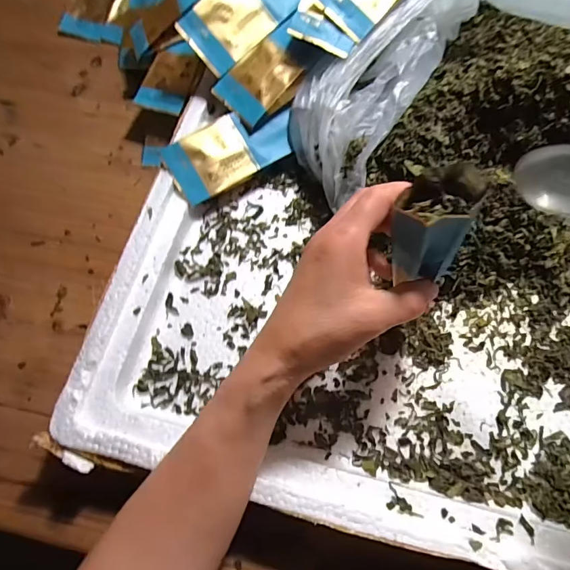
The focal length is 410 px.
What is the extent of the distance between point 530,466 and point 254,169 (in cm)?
32.2

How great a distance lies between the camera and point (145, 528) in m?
0.242

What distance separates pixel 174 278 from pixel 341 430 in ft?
0.616

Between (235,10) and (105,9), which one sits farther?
(105,9)

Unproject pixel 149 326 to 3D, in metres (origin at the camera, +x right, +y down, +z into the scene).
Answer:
(-0.111, 0.034, 0.349)

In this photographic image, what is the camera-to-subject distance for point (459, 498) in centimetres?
28.8

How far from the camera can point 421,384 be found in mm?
321

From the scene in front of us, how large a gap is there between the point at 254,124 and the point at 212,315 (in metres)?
0.173

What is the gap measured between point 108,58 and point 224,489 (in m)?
0.491

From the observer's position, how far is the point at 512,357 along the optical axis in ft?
1.054

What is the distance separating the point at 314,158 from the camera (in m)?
0.358

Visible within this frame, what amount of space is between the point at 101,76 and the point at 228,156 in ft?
0.782

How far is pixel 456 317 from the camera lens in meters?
0.337

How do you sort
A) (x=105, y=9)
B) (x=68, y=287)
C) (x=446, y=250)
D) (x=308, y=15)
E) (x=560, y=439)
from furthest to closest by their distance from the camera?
(x=105, y=9), (x=68, y=287), (x=308, y=15), (x=560, y=439), (x=446, y=250)

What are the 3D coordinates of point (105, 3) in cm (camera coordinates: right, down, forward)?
(-21.9, -34.7, 51.2)

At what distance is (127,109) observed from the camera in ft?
1.547

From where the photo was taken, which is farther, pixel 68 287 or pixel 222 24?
pixel 68 287

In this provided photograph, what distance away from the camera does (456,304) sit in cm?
33.8

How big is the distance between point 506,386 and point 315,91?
0.286m

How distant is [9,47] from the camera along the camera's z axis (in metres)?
0.522

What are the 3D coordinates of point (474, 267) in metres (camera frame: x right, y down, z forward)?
(0.157, -0.015, 0.333)

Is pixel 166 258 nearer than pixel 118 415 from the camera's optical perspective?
No

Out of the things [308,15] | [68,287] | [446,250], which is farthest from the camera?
[68,287]
